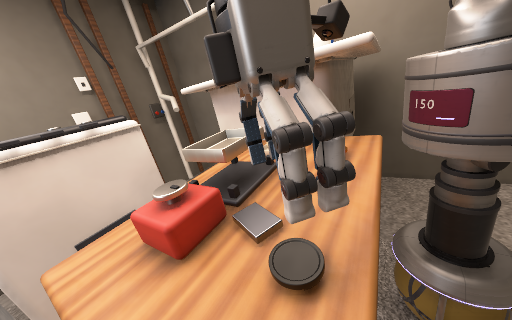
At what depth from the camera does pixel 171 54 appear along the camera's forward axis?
270.2cm

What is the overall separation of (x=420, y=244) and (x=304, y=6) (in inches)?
38.16

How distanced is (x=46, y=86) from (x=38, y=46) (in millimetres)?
337

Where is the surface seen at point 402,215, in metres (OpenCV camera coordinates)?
(1.083, 0.410, 1.406)

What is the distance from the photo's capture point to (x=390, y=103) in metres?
1.644

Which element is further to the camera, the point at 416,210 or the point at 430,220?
the point at 416,210

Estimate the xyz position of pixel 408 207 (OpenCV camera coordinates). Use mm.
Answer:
(1175, 366, 1466)

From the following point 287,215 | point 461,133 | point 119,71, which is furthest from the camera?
point 119,71

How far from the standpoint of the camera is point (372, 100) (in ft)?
5.584

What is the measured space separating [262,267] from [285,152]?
0.747 ft

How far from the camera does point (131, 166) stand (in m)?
1.053

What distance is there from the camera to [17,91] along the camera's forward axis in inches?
62.00

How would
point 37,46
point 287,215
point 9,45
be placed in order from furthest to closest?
1. point 37,46
2. point 9,45
3. point 287,215

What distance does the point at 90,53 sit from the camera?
77.15 inches

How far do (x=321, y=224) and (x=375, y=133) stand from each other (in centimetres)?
181.8

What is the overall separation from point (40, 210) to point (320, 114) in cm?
115.3

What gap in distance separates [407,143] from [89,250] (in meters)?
0.895

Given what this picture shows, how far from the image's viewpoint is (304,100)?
130 millimetres

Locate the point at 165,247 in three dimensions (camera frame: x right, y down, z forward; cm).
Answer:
(-15.1, 14.6, 31.8)

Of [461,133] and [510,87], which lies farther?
[461,133]

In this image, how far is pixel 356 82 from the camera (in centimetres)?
170.9

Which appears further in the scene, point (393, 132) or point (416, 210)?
point (393, 132)

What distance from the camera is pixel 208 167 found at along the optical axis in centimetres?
329.9
